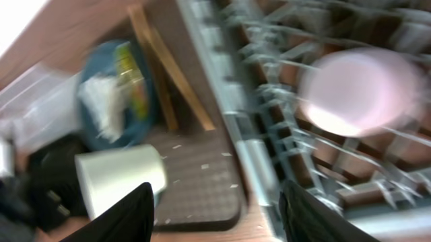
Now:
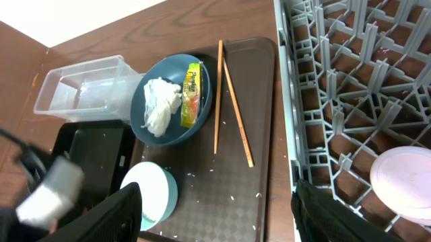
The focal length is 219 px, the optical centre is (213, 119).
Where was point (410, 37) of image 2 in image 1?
out of view
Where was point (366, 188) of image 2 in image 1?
hidden
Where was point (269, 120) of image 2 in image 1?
hidden
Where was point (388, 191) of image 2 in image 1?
[318, 116]
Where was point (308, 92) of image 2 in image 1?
[237, 28]
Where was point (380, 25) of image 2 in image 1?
out of view
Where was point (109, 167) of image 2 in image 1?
hidden
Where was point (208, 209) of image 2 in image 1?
[188, 185]
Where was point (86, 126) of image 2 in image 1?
[51, 151]
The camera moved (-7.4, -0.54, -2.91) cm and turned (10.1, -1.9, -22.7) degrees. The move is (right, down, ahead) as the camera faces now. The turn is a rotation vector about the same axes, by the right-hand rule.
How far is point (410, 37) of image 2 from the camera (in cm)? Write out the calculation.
Match in image 1: out of view, so can't triangulate
Estimated depth ≈ 28.4 cm
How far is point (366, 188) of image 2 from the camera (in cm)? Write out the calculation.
Match in image 1: hidden, so can't triangulate
Estimated depth ≈ 28.4 cm
